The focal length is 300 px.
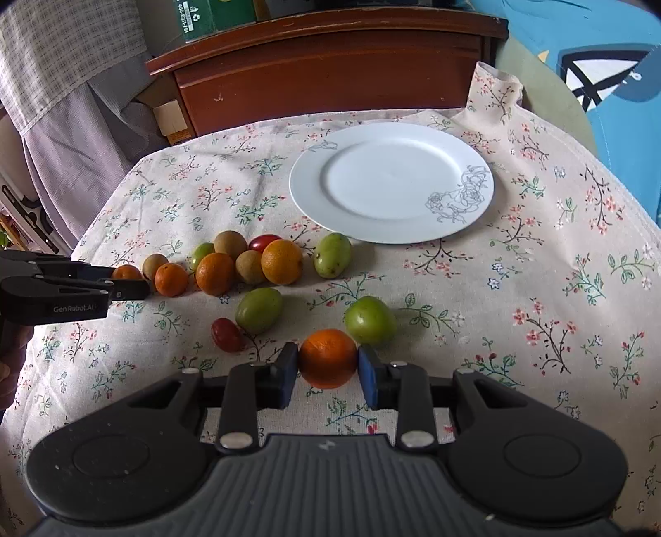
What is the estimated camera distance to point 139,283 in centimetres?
23.1

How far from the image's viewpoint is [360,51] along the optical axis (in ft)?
1.02

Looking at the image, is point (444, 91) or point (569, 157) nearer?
point (569, 157)

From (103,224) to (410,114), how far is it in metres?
0.45

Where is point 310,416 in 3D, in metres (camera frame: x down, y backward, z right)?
(0.082, -0.169, -0.009)

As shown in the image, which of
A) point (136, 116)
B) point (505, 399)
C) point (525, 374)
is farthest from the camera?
point (136, 116)

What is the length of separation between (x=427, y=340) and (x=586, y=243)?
160 millimetres

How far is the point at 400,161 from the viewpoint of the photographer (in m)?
0.31

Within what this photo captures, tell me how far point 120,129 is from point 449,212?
623mm

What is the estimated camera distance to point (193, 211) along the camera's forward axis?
0.32 meters

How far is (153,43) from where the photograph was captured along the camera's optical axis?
0.56 metres

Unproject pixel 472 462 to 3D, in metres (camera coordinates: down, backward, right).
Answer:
(0.036, -0.047, 0.028)

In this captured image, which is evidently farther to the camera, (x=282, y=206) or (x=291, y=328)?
(x=282, y=206)

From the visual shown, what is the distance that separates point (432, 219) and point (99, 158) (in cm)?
64.2

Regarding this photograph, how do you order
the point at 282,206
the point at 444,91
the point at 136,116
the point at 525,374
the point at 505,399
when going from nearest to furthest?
the point at 505,399 < the point at 525,374 < the point at 282,206 < the point at 444,91 < the point at 136,116

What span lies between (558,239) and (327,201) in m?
0.22

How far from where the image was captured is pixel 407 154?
1.036 ft

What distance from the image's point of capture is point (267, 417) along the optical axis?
0.560 feet

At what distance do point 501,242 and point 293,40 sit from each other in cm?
33.5

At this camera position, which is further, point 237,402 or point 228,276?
point 228,276

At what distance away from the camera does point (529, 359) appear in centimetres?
16.6

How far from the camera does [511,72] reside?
0.26 metres

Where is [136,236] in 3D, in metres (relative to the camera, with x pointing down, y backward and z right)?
(-0.049, -0.312, -0.224)
